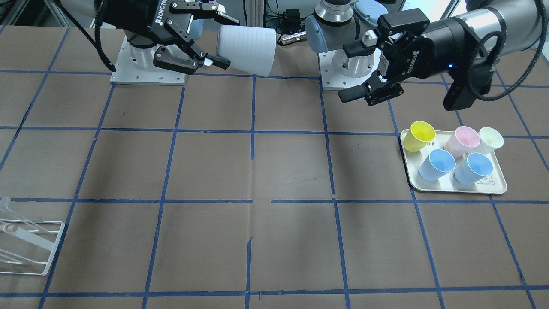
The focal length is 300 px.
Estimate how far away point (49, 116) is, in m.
0.962
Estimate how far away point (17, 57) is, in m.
1.088
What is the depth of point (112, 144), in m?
0.923
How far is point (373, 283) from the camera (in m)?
0.756
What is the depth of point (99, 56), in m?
1.099
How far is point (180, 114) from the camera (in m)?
0.993
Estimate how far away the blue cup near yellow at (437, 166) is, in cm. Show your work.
Edges: (426, 179), (448, 153)
True size ≈ 9.9 cm
Size in the image = sqrt((448 - 426)^2 + (179 - 153)^2) = 34 px
Depth = focal length * true size / size in the image = 300 * 9.9 / 34 = 87.4 cm
